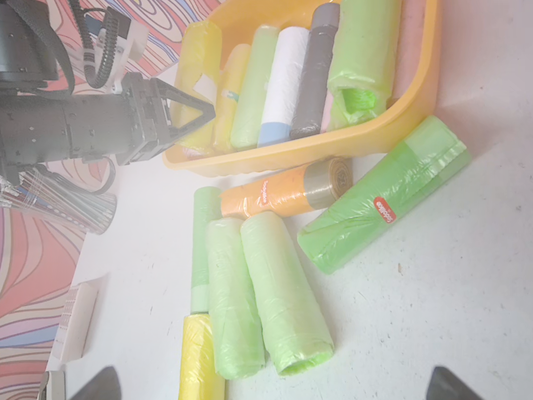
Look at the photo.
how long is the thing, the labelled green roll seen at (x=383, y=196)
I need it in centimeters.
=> 14.2 cm, roughly.
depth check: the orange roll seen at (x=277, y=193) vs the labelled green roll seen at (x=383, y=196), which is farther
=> The orange roll is the more distant one.
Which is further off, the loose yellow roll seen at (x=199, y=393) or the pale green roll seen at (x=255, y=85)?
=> The pale green roll lies farther out.
